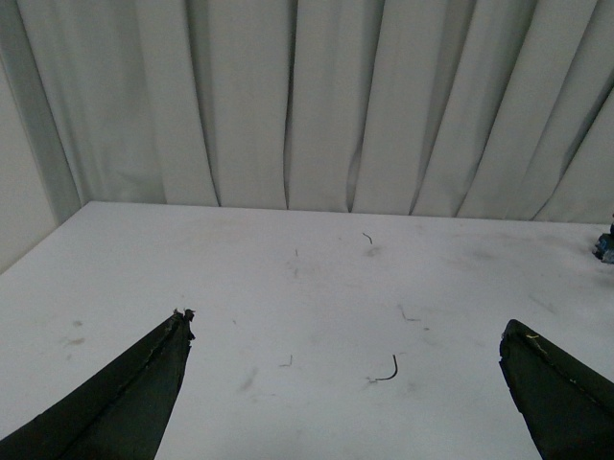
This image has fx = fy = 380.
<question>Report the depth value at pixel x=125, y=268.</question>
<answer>Around 0.537 metres.</answer>
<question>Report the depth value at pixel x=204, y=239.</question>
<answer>Around 0.610 metres.</answer>
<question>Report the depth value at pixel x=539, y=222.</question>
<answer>Around 0.706 metres.</answer>
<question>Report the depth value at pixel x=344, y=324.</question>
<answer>Around 0.463 metres.</answer>
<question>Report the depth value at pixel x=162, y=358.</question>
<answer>Around 0.083 metres.</answer>
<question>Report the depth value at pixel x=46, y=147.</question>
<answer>Around 0.594 metres.</answer>
